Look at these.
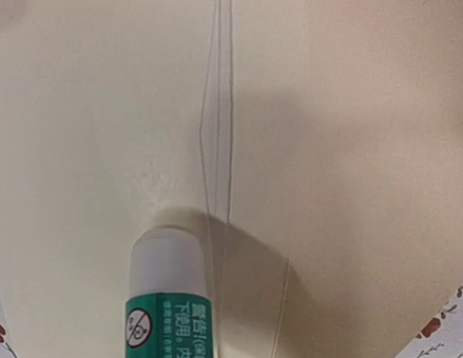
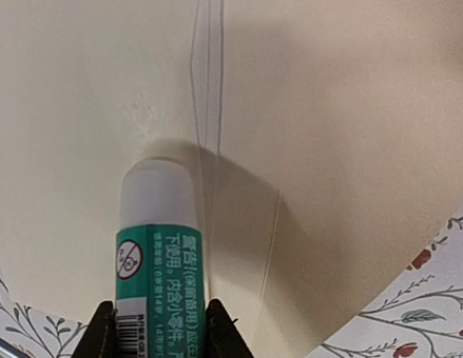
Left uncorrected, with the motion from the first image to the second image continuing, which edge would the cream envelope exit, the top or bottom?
top

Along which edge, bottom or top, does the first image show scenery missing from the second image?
top

